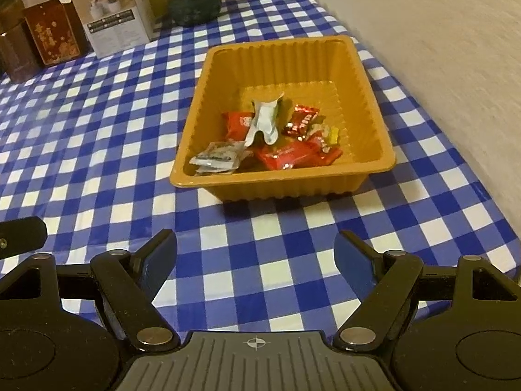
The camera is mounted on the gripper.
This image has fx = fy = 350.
Which lies at a shorter distance from the camera: the white carton at column 111, row 0 or the orange plastic tray?
orange plastic tray

Quick check: the orange plastic tray wider than 5.7 inches? Reply YES or NO.
YES

What's the distance from my viewpoint to the brown box at column 54, row 23 in inches? Number only.
25.9

Please compute the straight-line distance between the white carton at column 111, row 0 and the orange plastic tray at column 316, row 71. I need it in inches. Number only.
17.9

